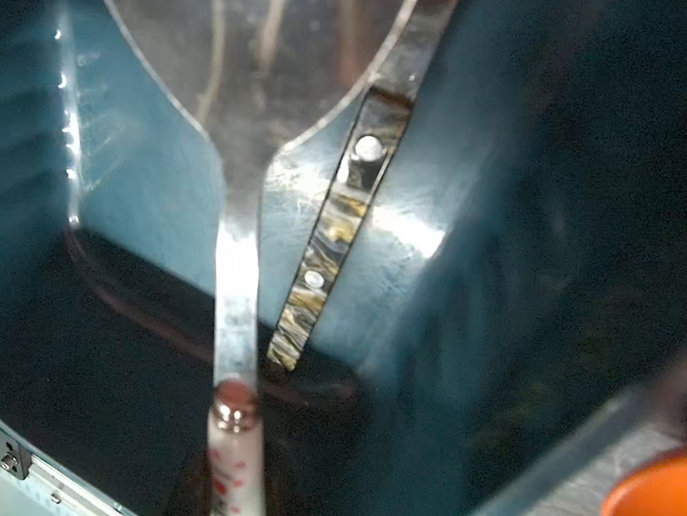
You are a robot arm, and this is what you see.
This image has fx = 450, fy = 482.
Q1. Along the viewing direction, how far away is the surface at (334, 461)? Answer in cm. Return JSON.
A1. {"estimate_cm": 17.5}

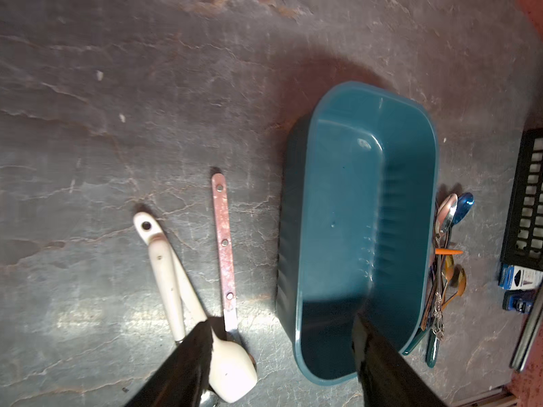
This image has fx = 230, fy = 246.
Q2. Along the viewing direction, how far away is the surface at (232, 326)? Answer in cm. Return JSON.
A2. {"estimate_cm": 21.5}

